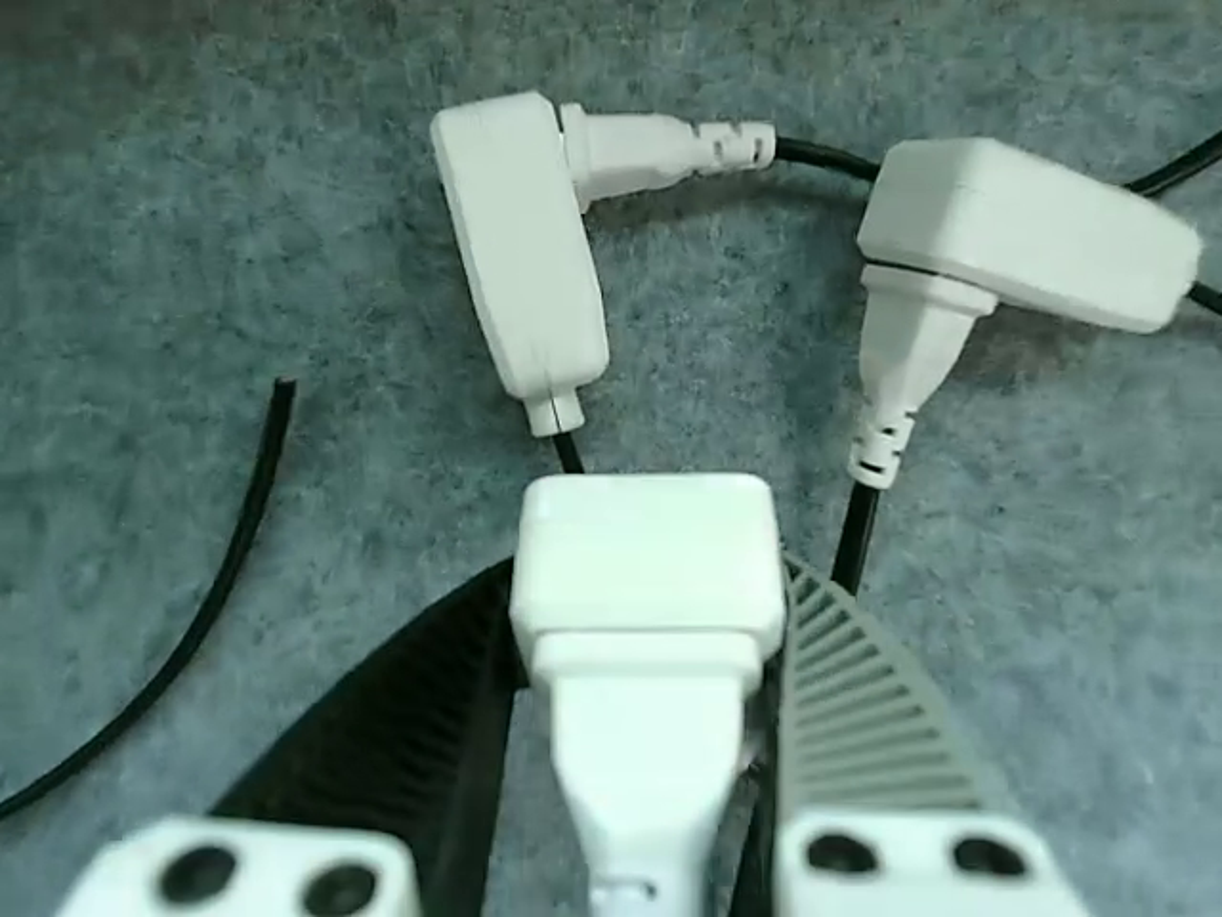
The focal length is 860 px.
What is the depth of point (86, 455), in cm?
17.1
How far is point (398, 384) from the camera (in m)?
0.169
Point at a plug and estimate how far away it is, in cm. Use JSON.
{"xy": [631, 610], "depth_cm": 10.4}
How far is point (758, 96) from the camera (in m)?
0.167
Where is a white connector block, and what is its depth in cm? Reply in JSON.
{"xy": [527, 262], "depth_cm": 13.3}
